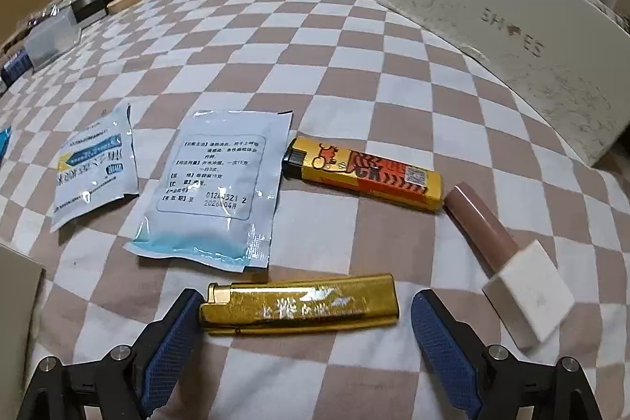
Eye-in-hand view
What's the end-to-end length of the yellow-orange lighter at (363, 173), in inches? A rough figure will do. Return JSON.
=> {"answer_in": 3}
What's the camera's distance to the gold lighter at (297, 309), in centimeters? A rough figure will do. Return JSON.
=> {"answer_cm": 11}
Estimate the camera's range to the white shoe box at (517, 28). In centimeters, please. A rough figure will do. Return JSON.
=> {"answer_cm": 15}
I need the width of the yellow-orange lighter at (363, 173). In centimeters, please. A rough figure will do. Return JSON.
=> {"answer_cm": 2}
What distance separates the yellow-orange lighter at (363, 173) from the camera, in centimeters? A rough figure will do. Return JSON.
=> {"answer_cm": 13}
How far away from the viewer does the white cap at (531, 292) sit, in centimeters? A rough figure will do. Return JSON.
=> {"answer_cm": 9}
